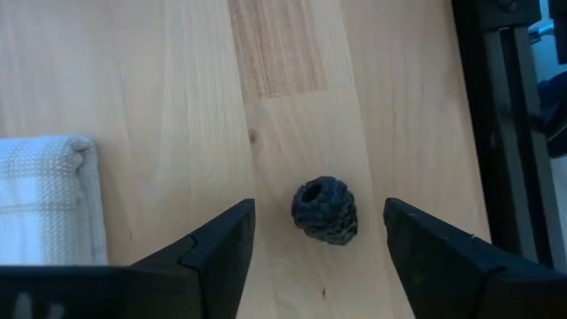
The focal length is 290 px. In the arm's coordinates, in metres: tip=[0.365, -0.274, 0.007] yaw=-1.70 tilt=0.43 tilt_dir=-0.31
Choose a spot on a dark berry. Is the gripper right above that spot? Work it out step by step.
Dark berry: at (325, 210)
Going straight down, the gripper lands at: (312, 212)
Gap right in the image ≈ 0.003 m
Gap up in the image ≈ 0.001 m
Image right, in the arm's axes = (cos(yaw), sin(yaw)) = (cos(-1.70), sin(-1.70)) = (-0.129, -0.992)
Image up, in the arm's axes = (-sin(yaw), cos(yaw)) = (0.992, -0.129)
Move = gap right · image right + gap up · image up = 0.003 · (-0.129, -0.992) + 0.001 · (0.992, -0.129) = (0.001, -0.003) m
Goal = tip + move = (0.365, -0.274) + (0.001, -0.003) = (0.366, -0.277) m
Distance to move = √(0.001² + (-0.003)²) = 0.003 m
Lined up (within 0.02 m)? 0.003 < 0.02, so yes
